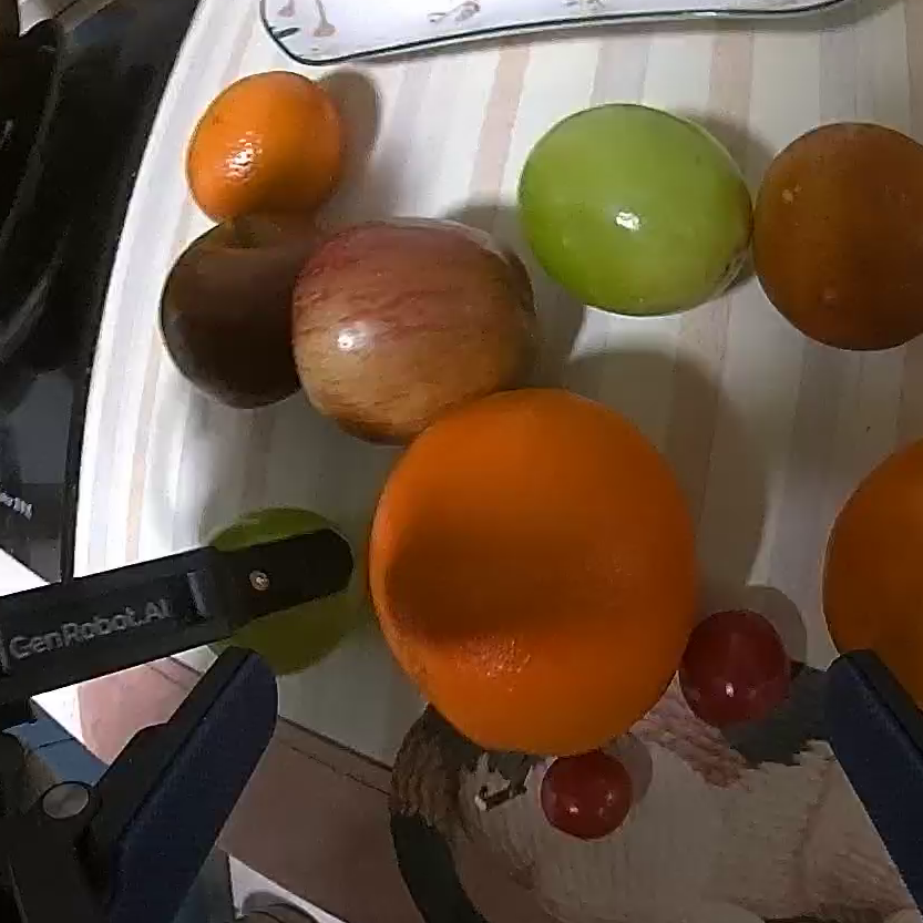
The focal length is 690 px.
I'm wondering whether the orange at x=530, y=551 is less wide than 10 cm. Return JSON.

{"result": true}

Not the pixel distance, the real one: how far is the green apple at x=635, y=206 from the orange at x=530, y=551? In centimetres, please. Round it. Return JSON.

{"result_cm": 8}

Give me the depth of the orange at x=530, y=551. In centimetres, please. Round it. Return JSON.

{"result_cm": 14}

